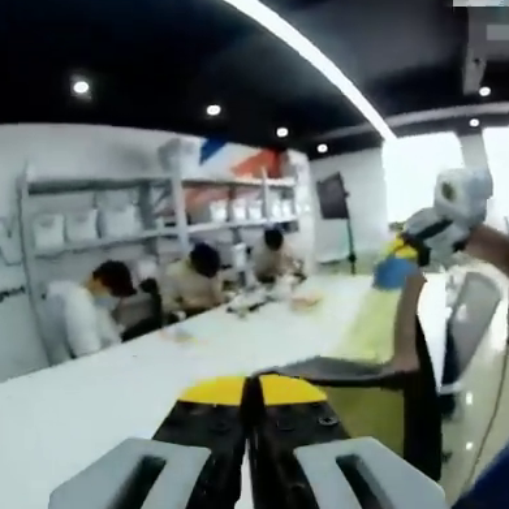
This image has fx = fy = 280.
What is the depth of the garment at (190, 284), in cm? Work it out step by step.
True size ≈ 46.8 cm
Opposite edges: (162, 286), (222, 282)
Apparent size = √((222 − 162)² + (286 − 282)²) = 60 px
Distance = focal length × true size ÷ apparent size = 280 × 46.8 ÷ 60 = 218.4 cm
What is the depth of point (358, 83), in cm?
327.3
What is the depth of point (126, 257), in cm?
288.0
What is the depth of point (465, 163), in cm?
377.6
